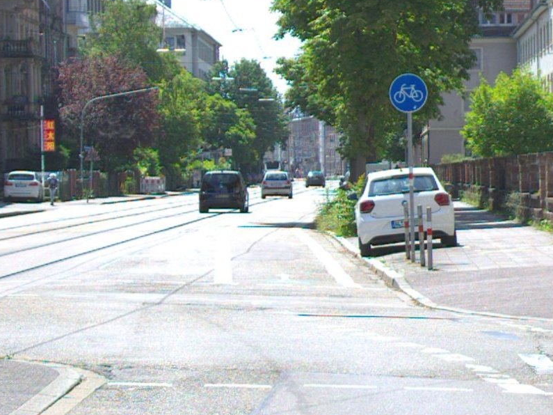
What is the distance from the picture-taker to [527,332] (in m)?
22.8

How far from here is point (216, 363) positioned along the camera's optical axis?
729 inches

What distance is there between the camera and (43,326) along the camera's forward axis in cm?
2293

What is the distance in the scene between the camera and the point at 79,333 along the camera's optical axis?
72.2 feet

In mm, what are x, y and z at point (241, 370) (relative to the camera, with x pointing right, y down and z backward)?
(-262, 1212, -17810)

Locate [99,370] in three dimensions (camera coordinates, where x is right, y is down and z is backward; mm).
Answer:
(-1317, 1208, -17860)

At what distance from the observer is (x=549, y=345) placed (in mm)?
21057

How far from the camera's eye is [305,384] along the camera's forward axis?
17171 millimetres

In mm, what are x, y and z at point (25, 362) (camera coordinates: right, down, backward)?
(-1895, 1163, -18080)

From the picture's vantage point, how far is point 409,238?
135ft

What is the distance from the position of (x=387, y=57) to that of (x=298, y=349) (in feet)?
125

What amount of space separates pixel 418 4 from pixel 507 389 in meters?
39.8

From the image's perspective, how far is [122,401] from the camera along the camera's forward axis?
1597cm

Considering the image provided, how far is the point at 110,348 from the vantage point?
19915 millimetres

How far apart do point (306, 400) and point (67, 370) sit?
223 centimetres
